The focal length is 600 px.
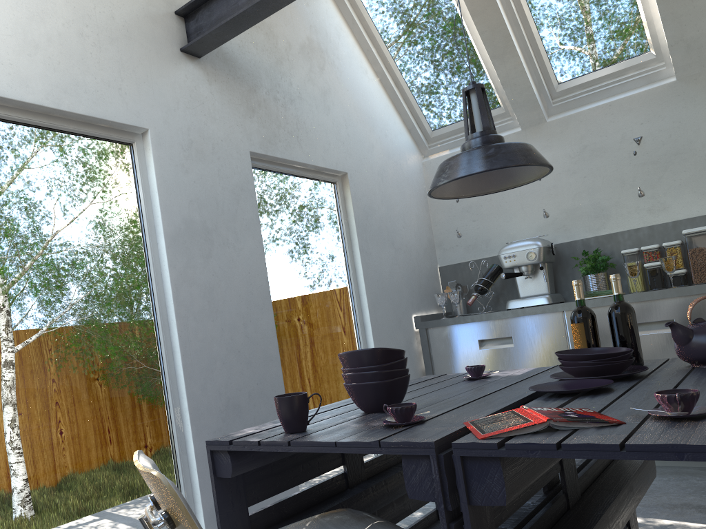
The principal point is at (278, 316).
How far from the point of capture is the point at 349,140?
418 cm

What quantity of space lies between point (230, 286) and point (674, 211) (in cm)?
297

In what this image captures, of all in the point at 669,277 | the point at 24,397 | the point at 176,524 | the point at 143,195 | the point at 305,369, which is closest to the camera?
the point at 176,524

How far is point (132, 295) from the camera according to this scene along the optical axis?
2740mm

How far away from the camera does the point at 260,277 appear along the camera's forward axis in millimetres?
3281

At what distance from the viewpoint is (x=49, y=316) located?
2.42m

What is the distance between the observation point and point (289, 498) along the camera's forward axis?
6.89 feet

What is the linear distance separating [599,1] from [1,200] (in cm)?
377

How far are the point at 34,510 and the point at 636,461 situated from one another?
2262 millimetres

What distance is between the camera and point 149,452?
2693 millimetres

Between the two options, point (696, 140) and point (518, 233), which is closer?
point (696, 140)

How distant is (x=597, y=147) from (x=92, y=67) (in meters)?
3.38

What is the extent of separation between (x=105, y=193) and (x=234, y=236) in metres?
0.72

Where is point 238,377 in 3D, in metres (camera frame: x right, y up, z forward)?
(-0.20, -0.31, 3.05)

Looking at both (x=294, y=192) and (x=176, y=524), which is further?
(x=294, y=192)

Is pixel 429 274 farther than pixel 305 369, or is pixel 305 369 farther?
pixel 429 274

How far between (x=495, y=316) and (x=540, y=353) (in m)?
0.37

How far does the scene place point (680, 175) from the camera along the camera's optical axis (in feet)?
12.7

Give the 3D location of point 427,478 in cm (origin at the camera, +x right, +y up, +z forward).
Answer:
(34, -37, 139)

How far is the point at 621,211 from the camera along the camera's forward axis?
409cm

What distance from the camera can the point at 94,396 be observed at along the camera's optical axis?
2.52 m

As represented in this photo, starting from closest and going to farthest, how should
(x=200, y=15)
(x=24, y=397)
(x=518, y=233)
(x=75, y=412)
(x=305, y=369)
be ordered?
(x=24, y=397)
(x=75, y=412)
(x=200, y=15)
(x=305, y=369)
(x=518, y=233)

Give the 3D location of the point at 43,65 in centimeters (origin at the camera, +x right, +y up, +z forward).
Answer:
(-94, 102, 245)
